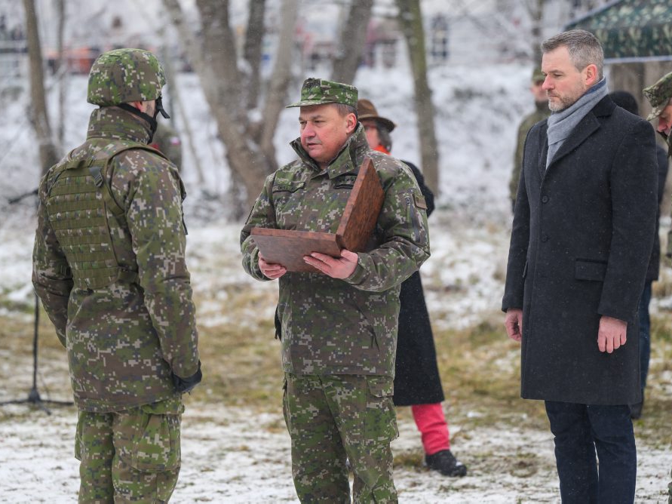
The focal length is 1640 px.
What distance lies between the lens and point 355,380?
6.76m

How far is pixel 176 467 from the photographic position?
6376 mm

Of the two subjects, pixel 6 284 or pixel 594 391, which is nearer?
pixel 594 391

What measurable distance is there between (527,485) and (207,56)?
18493 millimetres

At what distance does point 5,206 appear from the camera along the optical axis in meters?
35.1

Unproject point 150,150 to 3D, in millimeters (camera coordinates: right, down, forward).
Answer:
(-710, -388, 6279)

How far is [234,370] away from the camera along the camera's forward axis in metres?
15.5

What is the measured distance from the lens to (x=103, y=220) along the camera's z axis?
608 cm

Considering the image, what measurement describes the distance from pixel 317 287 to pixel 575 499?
4.98ft

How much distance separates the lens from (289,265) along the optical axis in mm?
6533

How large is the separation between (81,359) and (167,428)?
43 centimetres

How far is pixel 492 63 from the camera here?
53.5m

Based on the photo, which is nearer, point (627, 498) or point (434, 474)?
point (627, 498)

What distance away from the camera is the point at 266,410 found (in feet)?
42.7

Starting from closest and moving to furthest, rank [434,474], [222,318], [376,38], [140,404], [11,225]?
[140,404]
[434,474]
[222,318]
[11,225]
[376,38]

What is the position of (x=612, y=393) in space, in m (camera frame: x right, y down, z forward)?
(1.12, 0.58, 6.66)

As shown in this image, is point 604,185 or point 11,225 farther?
point 11,225

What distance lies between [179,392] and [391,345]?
1.04 metres

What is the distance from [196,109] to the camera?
164ft

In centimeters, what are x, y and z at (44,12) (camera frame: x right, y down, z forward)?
(-872, -715, 4907)

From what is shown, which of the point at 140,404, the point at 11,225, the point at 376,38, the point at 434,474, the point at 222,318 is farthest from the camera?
the point at 376,38

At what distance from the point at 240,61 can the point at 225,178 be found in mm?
16307

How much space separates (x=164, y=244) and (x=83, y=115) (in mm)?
40610
